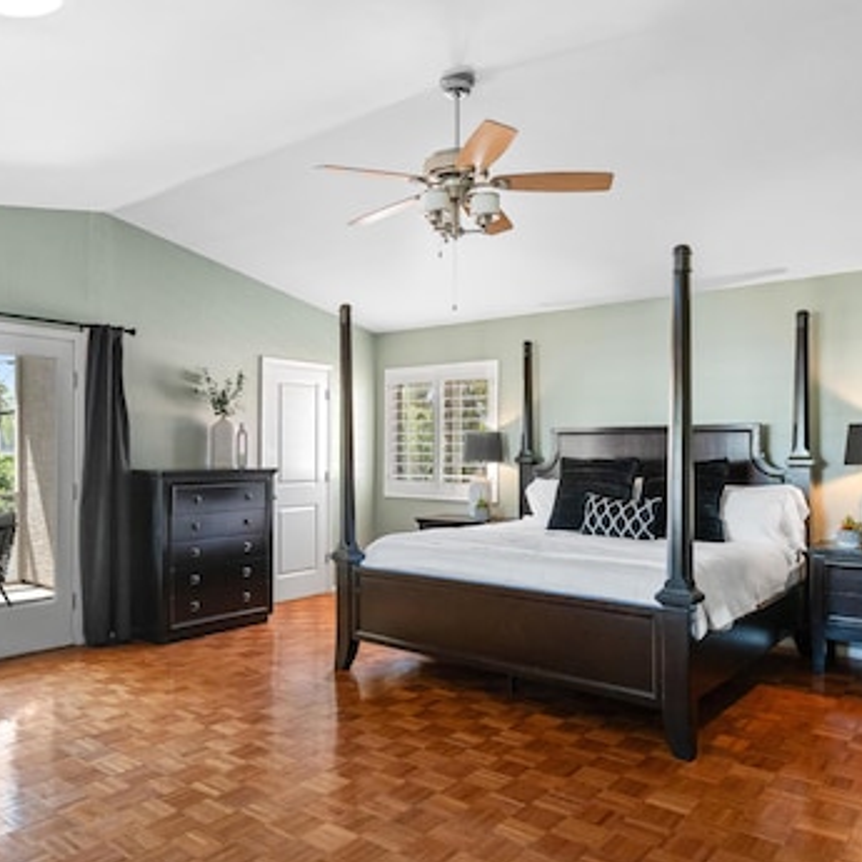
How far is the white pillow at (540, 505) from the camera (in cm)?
588.3
